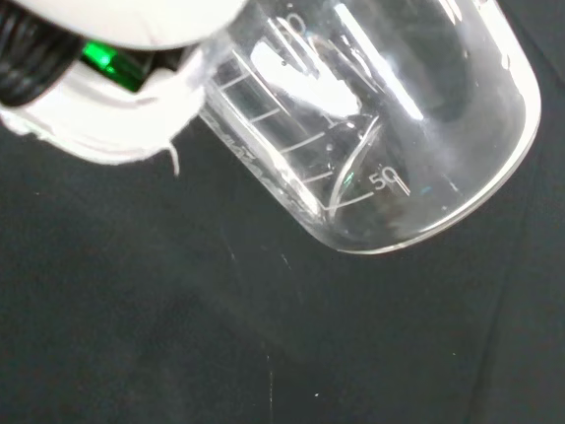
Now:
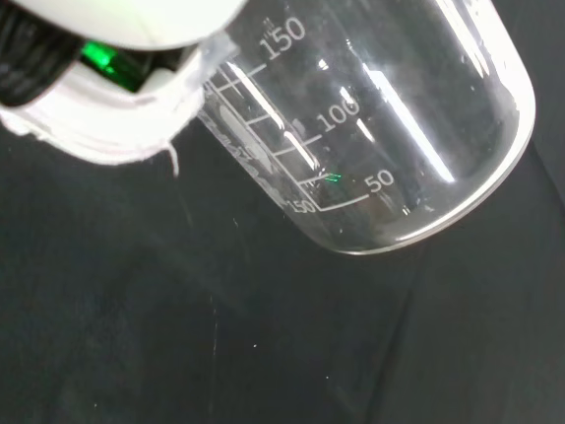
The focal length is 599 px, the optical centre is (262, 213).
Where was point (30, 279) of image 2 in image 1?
[63, 328]
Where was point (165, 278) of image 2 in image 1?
[211, 322]
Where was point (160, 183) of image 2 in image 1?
[200, 221]
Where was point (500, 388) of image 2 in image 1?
out of view
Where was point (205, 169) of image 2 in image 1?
[247, 204]
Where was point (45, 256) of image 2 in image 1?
[79, 303]
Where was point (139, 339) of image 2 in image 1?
[185, 391]
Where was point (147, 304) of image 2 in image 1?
[192, 351]
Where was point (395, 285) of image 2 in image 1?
[475, 323]
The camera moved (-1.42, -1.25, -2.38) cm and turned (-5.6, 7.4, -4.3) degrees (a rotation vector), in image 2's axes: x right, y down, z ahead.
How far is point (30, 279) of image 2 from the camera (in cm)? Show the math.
Same point in image 1: (63, 328)
Lens distortion: small
Without the rotation = (63, 328) rotated by (5.6, -7.4, 4.3) degrees = (-30, 254)
Disparity in x = -30 - 30 = -60 px
Pixels from centre = -30 - 262 = -292 px
Depth = (focal length · move right - pixels from centre · move ahead) / disparity = (599 · (-1.42) - (-292) · (-2.38)) / (-60) = (-850.58 - 694.96) / (-60) = -1545.54 / (-60) = 25.8 cm
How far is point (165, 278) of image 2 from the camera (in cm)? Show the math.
Same point in image 1: (211, 322)
Lens distortion: small
Without the rotation = (211, 322) rotated by (5.6, -7.4, 4.3) degrees = (127, 257)
Disparity in x = 127 - 165 = -38 px
Pixels from centre = 127 - 262 = -135 px
Depth = (focal length · move right - pixels from centre · move ahead) / disparity = (599 · (-1.42) - (-135) · (-2.38)) / (-38) = (-850.58 - 321.3) / (-38) = -1171.88 / (-38) = 30.8 cm
